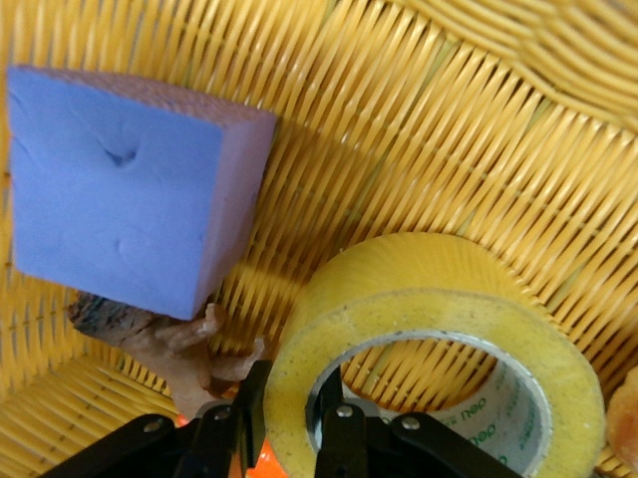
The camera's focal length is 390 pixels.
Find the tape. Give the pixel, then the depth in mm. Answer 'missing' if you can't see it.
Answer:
x=439, y=329, 109 mm
